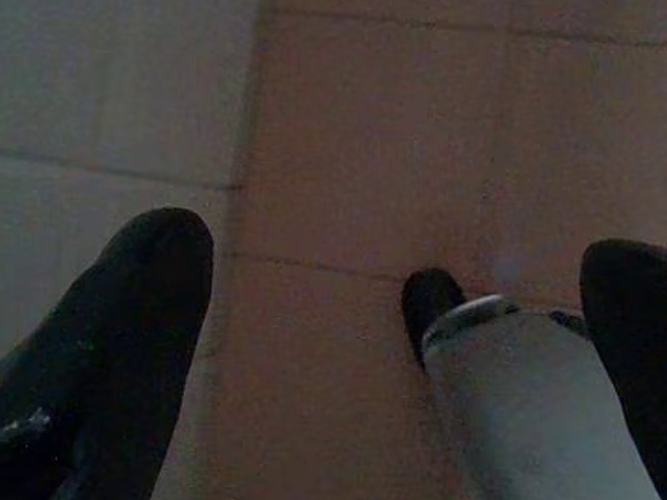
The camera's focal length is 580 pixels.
Is the point at (143, 325) at a shallower depth than the point at (259, 243)?
=> Yes
Depth of the point at (382, 55) from the viewer? Give it in mm. Number only.
=> 642
What's the distance to the point at (453, 272) from the camera position? Give it in mm. Number only.
=> 658
Tell me the distance from the camera to the point at (143, 302). Give it in mm. Number only.
=> 76
Need depth of the point at (423, 165) from the camera. Give it in mm. Number only.
=> 645
Kindly provide the distance between the point at (382, 55) and the point at (143, 302). Give it in mm. Number only.
=> 614
Need depth of the point at (614, 42) from the camera. Give it in mm. Number only.
=> 598
